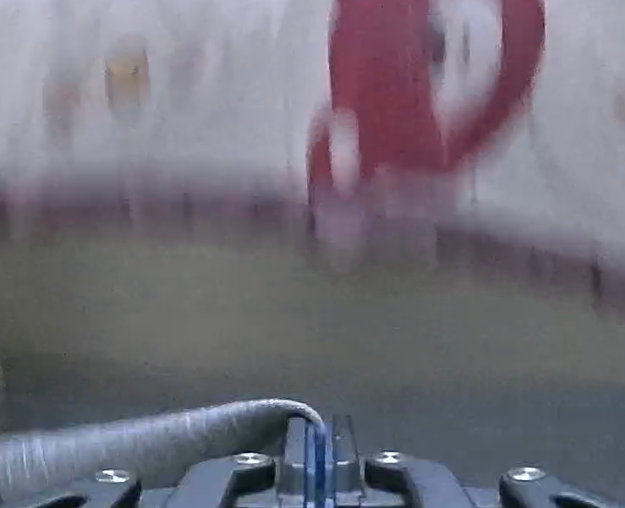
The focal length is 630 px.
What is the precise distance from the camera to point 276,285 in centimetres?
54.9

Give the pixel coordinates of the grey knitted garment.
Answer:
(145, 439)

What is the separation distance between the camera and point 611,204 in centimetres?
50.8

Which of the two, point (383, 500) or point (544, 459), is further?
point (544, 459)

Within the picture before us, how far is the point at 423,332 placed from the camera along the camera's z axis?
56.4 cm

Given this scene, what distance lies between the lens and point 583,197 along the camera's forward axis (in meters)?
0.508

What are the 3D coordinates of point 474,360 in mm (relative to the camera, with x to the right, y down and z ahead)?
(152, 98, 575)

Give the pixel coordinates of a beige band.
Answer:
(390, 308)

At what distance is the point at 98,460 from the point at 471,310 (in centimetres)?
41.8

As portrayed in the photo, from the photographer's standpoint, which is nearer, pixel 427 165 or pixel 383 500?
pixel 383 500

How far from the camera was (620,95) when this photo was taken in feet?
1.557

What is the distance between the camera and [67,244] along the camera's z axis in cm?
53.9

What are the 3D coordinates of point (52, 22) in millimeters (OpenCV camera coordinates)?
(-211, -192, 465)

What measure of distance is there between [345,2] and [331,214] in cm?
16.4

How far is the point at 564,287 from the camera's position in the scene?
54.2 cm

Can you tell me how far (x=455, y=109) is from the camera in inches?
18.98

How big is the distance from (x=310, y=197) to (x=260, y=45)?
4.92 inches

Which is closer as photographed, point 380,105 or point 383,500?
point 383,500

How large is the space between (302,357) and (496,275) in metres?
0.190
